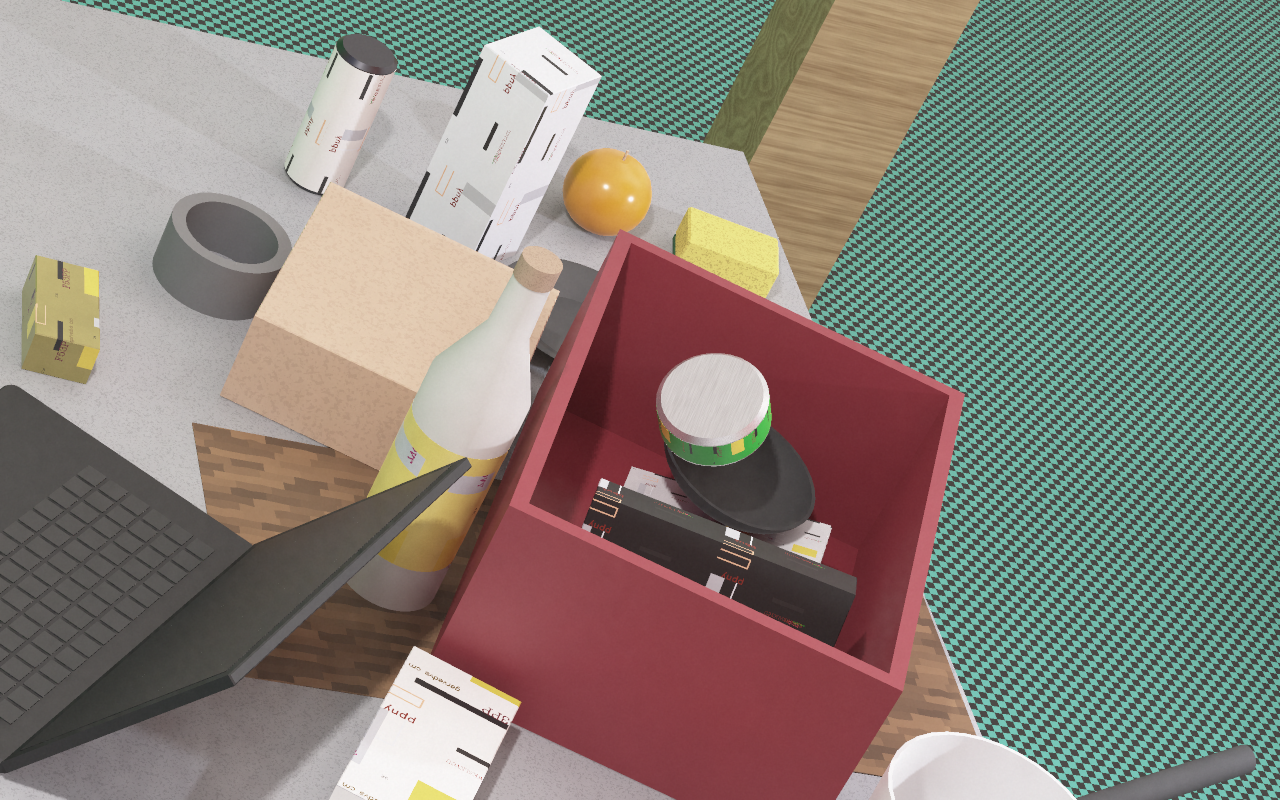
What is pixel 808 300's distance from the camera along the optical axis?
167.63 inches

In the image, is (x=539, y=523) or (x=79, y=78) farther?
(x=79, y=78)

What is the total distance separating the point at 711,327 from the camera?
9.003ft

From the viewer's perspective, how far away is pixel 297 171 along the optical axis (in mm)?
2899

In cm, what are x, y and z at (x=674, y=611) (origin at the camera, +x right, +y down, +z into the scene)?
(2.4, 14.6, 241.2)

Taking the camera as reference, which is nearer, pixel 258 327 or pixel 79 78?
pixel 258 327

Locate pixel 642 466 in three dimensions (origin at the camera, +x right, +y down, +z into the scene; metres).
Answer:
(0.002, 0.053, 2.793)

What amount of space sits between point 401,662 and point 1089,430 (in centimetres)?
202.1

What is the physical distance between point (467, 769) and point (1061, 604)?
177.6 centimetres

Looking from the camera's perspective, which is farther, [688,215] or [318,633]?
[688,215]

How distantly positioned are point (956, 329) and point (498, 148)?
5.481ft

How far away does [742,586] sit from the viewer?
2489mm

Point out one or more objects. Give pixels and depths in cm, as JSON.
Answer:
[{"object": "sponge", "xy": [728, 250], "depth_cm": 303.6}]

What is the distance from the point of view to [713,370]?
2.625 m

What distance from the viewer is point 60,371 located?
8.458 feet

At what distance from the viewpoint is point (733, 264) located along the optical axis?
303.7 centimetres

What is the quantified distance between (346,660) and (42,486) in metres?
0.246

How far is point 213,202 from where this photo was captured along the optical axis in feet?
9.035
